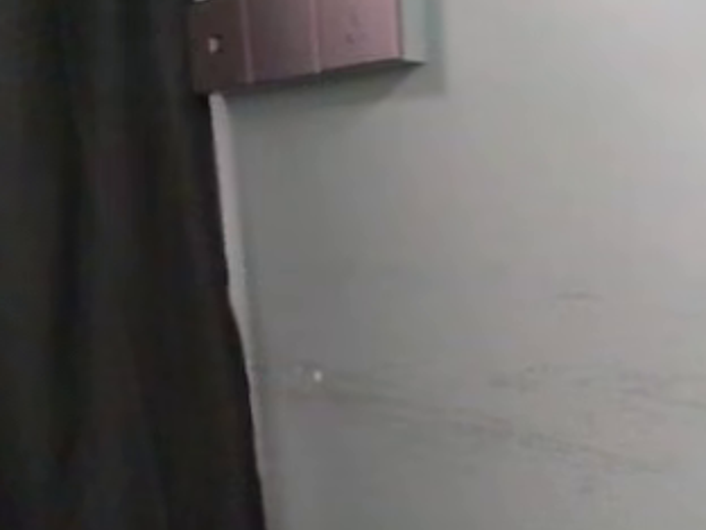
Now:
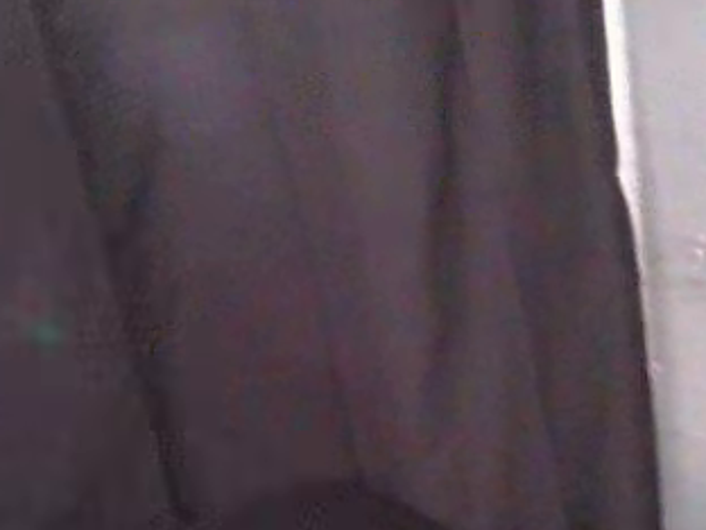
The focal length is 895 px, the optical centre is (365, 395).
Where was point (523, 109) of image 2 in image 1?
[143, 234]
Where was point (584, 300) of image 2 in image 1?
[201, 407]
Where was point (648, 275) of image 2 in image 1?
[256, 385]
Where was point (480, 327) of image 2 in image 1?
[104, 431]
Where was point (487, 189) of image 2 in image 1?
[110, 304]
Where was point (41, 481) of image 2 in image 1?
out of view
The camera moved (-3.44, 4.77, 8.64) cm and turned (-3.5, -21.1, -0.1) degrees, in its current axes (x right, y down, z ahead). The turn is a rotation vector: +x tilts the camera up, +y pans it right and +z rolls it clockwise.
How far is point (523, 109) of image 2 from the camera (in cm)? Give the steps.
Match in image 1: (143, 234)
Lens distortion: small
Without the rotation = (143, 234) rotated by (3.5, 21.1, 0.1) degrees = (477, 180)
Disparity in y = 180 - 109 = 71 px
Pixels from centre = 180 - 395 = -215 px
Depth = (focal length × move down - pixels from centre × move ahead) / disparity = (895 × 4.77 - (-215) × 8.64) / 71 = (4269.15 - (-1857.6)) / 71 = 6126.75 / 71 = 86.3 cm
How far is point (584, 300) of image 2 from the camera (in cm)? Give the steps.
Match in image 1: (201, 407)
Lens distortion: small
Without the rotation = (201, 407) rotated by (3.5, 21.1, 0.1) degrees = (535, 352)
Disparity in y = 352 - 300 = 52 px
Pixels from centre = 352 - 395 = -43 px
Depth = (focal length × move down - pixels from centre × move ahead) / disparity = (895 × 4.77 - (-43) × 8.64) / 52 = (4269.15 - (-371.52)) / 52 = 4640.67 / 52 = 89.2 cm
